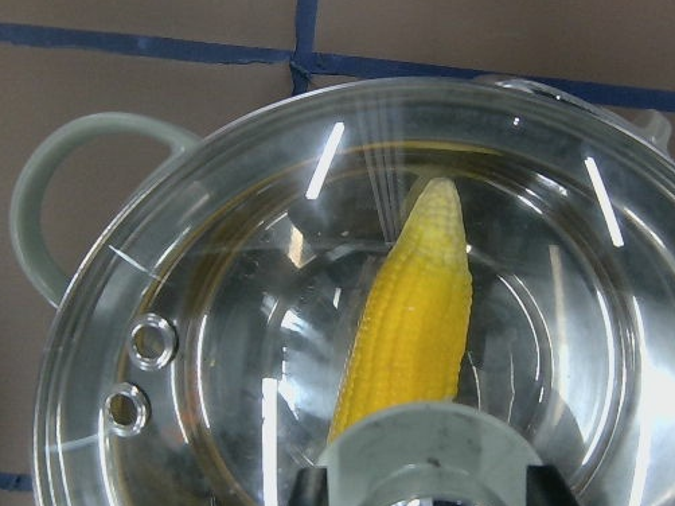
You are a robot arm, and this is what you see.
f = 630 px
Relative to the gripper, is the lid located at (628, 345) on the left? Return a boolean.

False

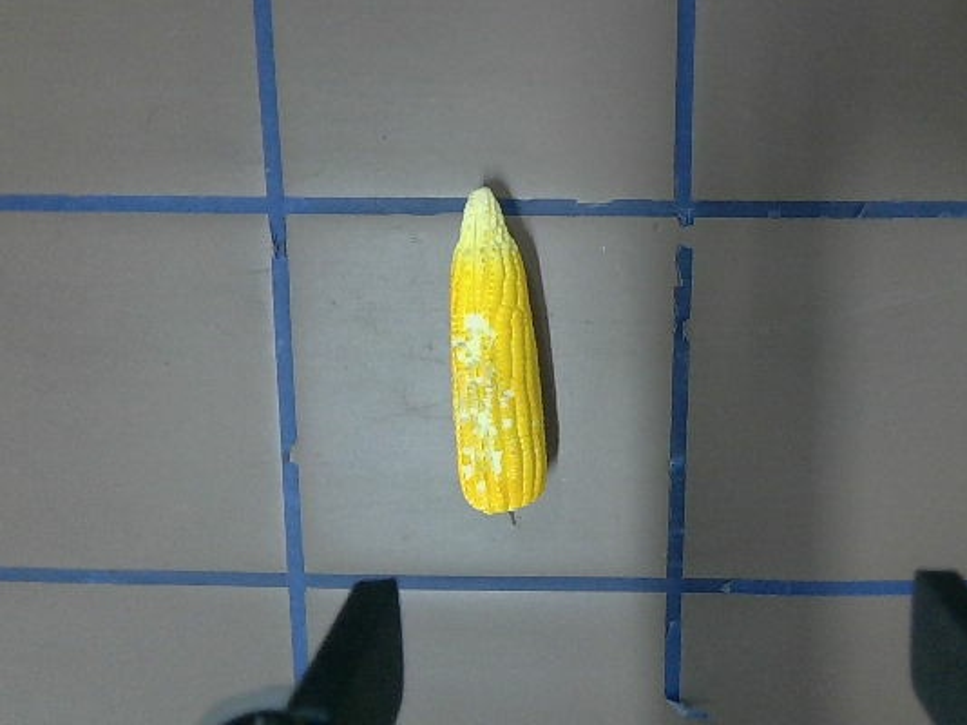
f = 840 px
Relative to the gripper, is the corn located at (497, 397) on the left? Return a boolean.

True

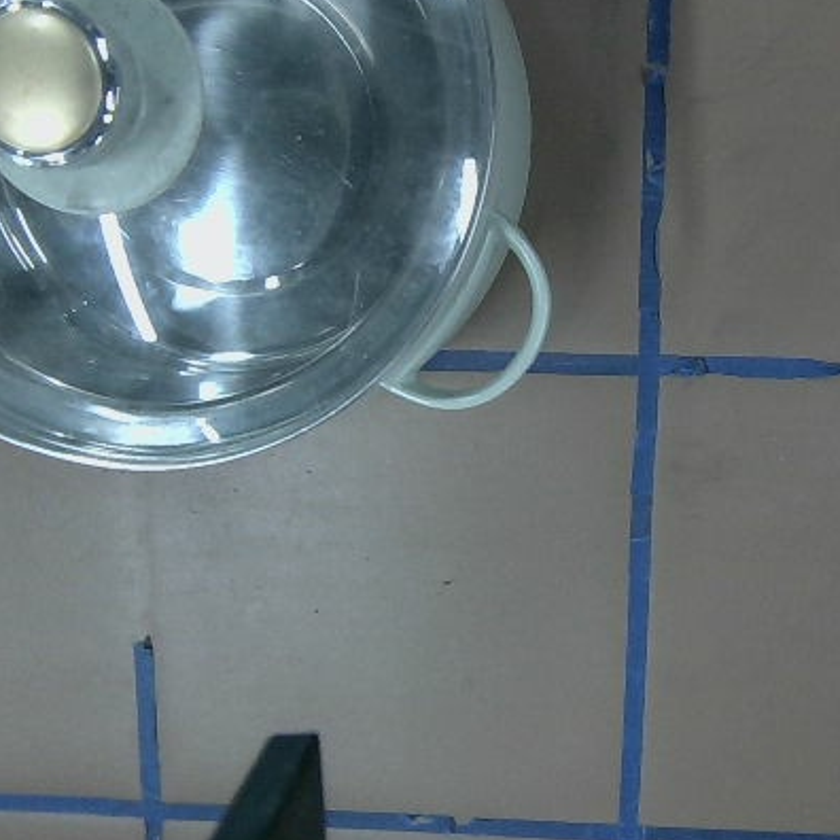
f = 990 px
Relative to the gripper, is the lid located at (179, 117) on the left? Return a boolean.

True

